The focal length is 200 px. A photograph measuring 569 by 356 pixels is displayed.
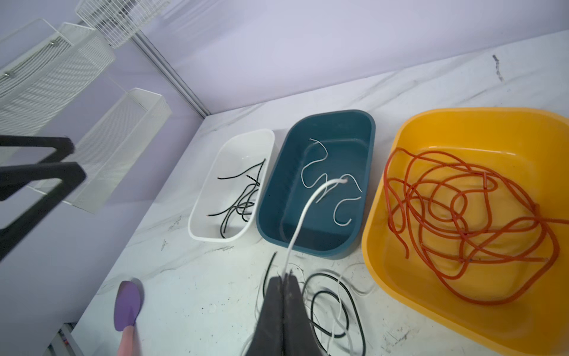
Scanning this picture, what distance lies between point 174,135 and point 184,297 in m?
0.55

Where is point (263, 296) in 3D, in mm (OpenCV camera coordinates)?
(-28, 185, 316)

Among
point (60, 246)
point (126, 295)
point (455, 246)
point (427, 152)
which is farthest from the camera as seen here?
point (60, 246)

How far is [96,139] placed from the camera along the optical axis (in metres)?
0.54

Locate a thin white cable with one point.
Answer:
(303, 215)

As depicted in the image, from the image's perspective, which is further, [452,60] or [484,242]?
[452,60]

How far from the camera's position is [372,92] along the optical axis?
450 mm

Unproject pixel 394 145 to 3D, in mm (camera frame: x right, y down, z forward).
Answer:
(159, -34, 278)

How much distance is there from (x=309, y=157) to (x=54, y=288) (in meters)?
0.70

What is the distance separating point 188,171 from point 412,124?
609 mm

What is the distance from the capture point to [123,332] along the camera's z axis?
0.39 meters

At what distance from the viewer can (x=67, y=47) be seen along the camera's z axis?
0.49m

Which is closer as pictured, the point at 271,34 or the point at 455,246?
the point at 455,246

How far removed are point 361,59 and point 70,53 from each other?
636mm

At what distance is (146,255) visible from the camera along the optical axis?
1.679ft

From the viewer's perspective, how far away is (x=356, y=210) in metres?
0.32

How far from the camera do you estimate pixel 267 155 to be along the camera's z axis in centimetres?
49.2

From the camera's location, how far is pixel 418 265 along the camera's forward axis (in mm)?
246
